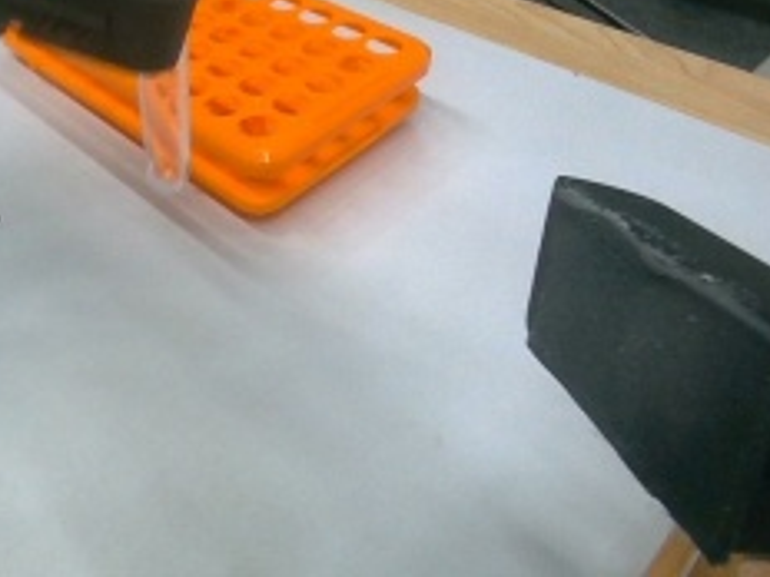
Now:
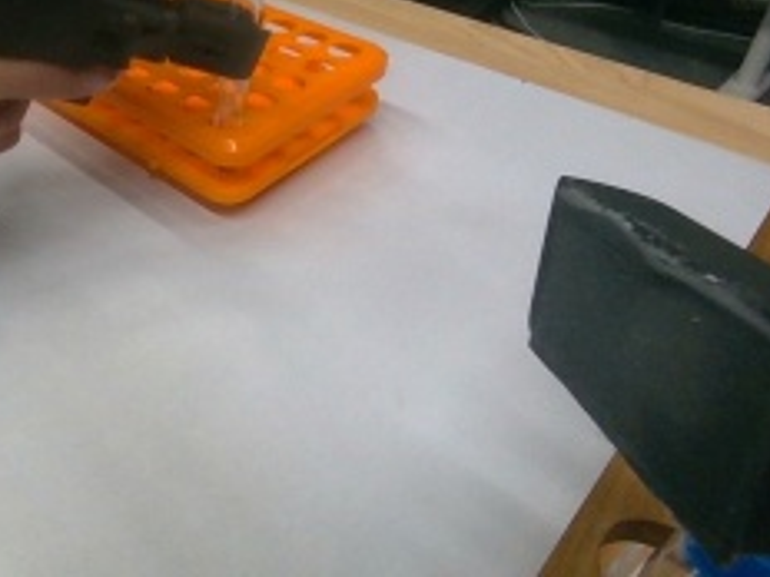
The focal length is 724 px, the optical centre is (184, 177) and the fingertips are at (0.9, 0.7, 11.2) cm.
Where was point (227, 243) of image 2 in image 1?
[258, 255]
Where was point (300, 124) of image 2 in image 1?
[337, 128]
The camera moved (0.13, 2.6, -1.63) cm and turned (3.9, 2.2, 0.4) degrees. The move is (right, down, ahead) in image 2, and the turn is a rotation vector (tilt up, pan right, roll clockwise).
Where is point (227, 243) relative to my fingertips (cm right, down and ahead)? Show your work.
Match in image 1: (258, 255)
Lens distortion: small
With the camera's turn undone = (258, 255) rotated by (-3.9, -2.2, -0.4) degrees = (231, 305)
Parallax in y = 305 − 243 = 62 px
Pixels from centre = 305 − 177 = 128 px
Depth = (focal length × move down − pixels from centre × move ahead) / parallax = (724 × 2.6 − 128 × (-1.63)) / 62 = (1882.4 − (-208.64)) / 62 = 2091.04 / 62 = 33.7 cm
Right of the camera = (x − centre x) × depth / focal length = (227 − 184) × 33.7 / 724 = 2.0 cm
Down from the camera = (y − centre y) × depth / focal length = (243 − 177) × 33.7 / 724 = 3.1 cm
From the fingertips = (right, down, depth) − fingertips = (2.0, 3.1, 33.7) − (0.9, 0.7, 11.2) = (1.1, 2.4, 22.5) cm
Would the fingertips close on that exact spot? no
